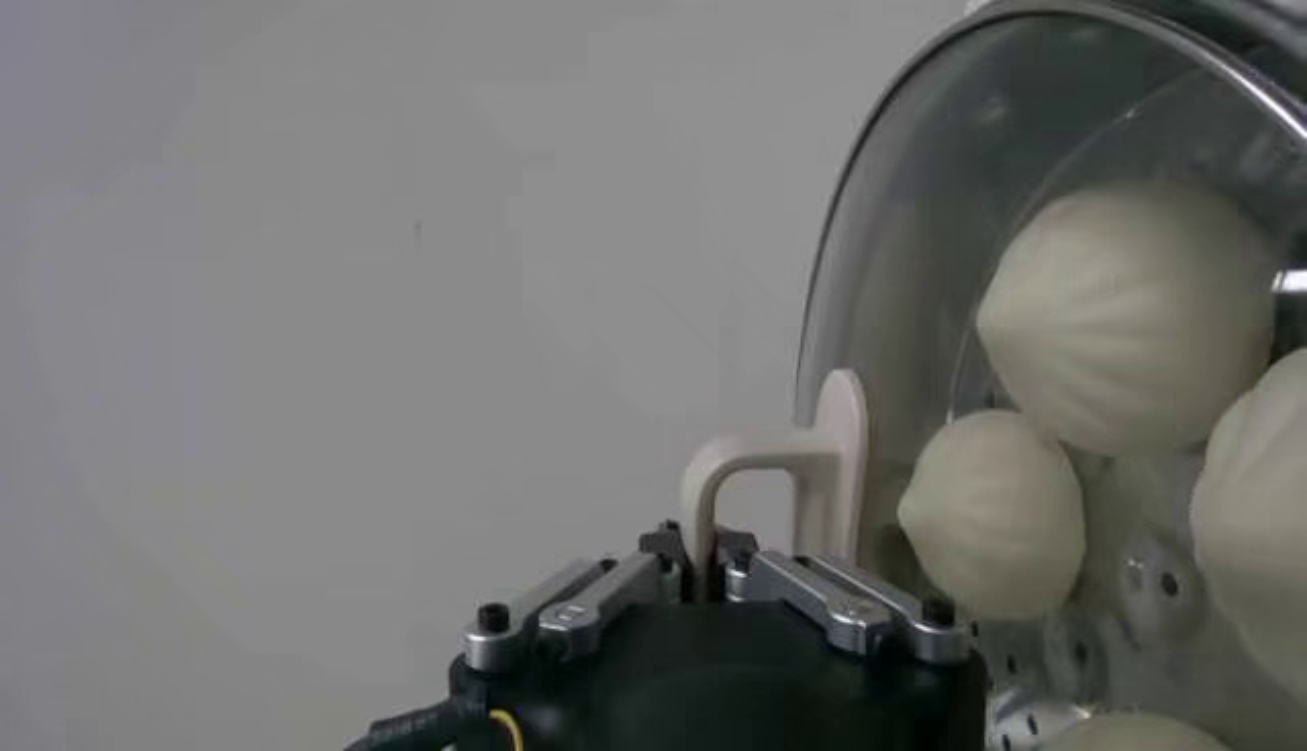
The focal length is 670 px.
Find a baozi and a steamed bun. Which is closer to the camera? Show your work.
Baozi: pixel (1250, 494), depth ≈ 11.8 cm
Steamed bun: pixel (1124, 317), depth ≈ 16.8 cm
Comparison: 11.8 < 16.8
Answer: baozi
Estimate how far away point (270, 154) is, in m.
0.454
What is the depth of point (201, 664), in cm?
49.1
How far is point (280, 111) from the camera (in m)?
0.451
